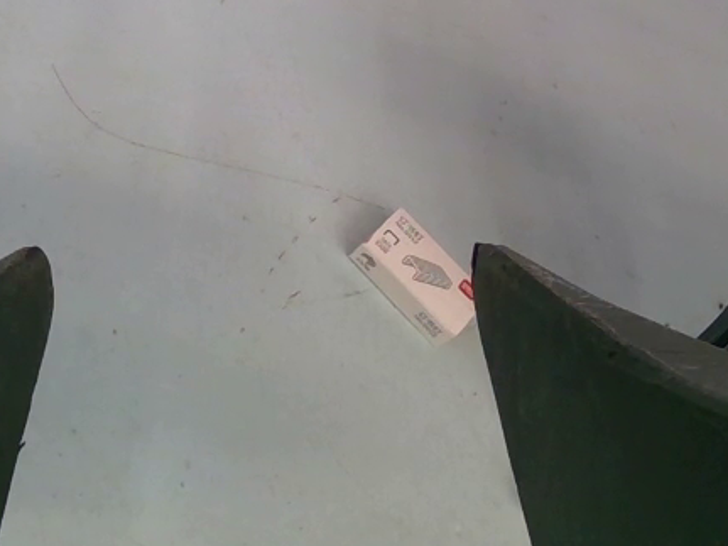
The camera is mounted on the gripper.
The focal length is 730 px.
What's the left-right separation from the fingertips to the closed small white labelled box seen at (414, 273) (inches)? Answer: Right 2.5 in.
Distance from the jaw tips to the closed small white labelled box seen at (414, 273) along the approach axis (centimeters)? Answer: About 8.3 cm.
